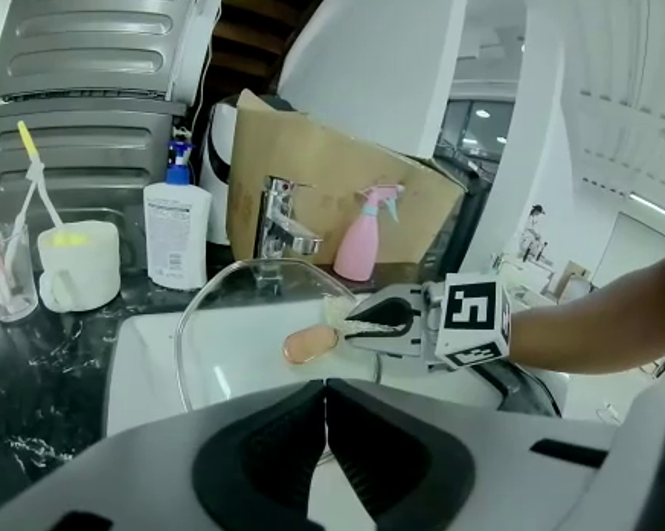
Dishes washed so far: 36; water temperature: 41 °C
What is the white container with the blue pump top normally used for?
Dispensing liquid soap

The surface at (157, 148) — depth (mm)?
Approximately 422 mm

So how far away from us is the spot seen at (229, 328) in this picture (mm)?
Approximately 301 mm

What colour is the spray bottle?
Pink

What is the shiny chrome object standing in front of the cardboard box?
A faucet

whether the surface at (199, 124) is farther from the viewer than the surface at (284, 115)
Answer yes or no.
Yes

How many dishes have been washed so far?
So far, 36 dishes have been washed.

